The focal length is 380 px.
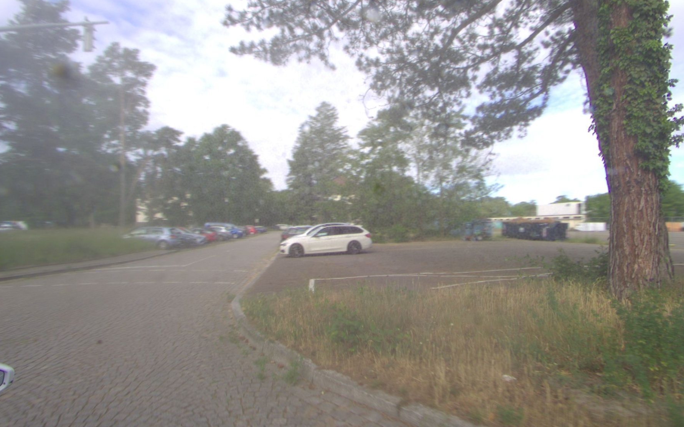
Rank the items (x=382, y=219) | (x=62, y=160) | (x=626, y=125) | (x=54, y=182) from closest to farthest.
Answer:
(x=626, y=125) → (x=54, y=182) → (x=62, y=160) → (x=382, y=219)

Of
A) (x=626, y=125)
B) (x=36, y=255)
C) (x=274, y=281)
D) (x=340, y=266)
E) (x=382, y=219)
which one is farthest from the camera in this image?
(x=382, y=219)

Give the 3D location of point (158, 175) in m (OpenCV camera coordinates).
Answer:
(-34.24, -6.76, 71.17)

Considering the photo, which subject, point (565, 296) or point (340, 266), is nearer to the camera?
point (565, 296)

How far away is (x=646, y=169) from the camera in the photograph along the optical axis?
553 centimetres

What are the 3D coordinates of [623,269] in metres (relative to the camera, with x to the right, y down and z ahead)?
(4.37, 0.84, 5.76)

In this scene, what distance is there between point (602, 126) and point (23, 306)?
10.6m

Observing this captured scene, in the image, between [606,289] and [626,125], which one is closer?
[626,125]

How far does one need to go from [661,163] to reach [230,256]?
1709 cm

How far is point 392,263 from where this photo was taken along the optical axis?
1371 cm

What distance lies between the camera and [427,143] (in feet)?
91.4

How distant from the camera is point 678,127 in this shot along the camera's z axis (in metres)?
5.23

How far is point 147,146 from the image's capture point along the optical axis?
223ft

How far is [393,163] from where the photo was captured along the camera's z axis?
26366 millimetres

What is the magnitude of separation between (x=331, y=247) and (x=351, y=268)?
19.1 feet

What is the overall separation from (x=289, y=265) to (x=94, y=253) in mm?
9244

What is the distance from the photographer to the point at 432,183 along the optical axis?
30657 millimetres

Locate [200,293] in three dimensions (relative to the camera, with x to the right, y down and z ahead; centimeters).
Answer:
(-319, 174, 849)

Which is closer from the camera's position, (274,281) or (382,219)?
(274,281)

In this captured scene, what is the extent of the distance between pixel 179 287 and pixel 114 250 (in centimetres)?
1123

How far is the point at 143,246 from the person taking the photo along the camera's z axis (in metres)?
21.7

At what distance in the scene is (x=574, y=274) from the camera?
23.6ft

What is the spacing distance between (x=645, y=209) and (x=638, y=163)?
68 cm
